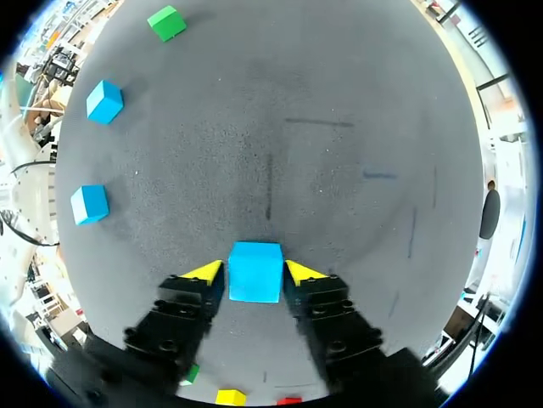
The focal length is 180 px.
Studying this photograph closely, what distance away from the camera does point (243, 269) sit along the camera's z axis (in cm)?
8.9

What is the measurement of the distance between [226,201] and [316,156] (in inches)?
2.62

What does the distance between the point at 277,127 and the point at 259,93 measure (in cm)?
2.9

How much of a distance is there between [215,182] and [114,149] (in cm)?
11.3

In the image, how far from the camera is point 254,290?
89 millimetres

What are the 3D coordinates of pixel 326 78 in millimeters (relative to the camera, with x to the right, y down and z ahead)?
(50, -90, 108)

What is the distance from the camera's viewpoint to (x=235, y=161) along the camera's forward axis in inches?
4.60

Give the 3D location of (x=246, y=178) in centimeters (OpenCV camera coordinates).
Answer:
(-0.9, -1.3, 11.7)

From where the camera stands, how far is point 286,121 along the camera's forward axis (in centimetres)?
11.3

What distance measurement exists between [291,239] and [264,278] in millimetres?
37

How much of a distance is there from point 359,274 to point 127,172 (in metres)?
0.208

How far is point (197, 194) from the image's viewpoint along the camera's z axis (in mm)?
120

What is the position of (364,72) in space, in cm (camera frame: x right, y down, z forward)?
(8.7, -10.5, 10.4)

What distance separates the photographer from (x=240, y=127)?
0.115m

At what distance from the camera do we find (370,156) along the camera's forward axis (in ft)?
0.357

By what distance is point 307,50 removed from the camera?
0.350ft

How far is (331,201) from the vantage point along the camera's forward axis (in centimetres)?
11.3

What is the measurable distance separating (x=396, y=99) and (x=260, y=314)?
0.699 feet
